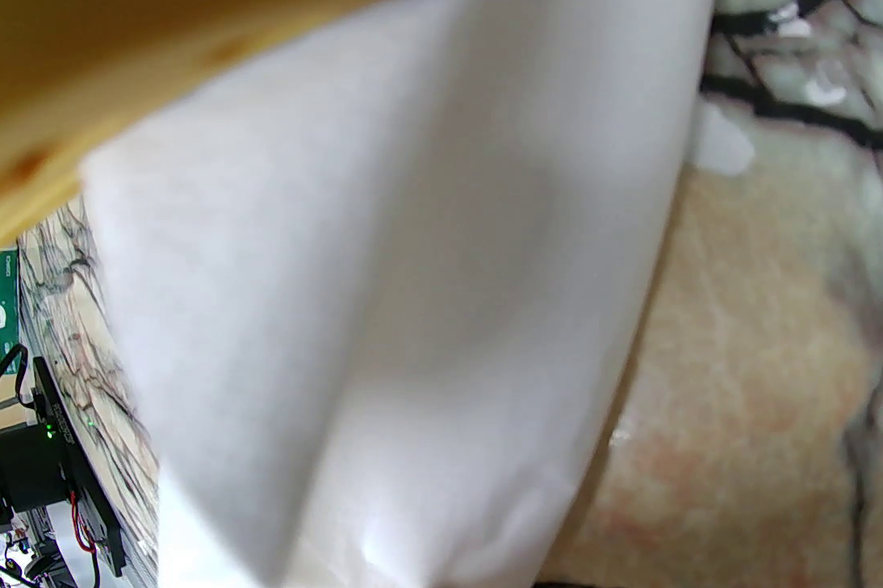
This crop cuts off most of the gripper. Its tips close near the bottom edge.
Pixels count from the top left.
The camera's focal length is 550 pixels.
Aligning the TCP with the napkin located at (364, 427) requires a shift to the left.
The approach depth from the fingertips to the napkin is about 0.5 cm.
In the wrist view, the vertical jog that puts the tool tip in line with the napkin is 3.0 cm up.
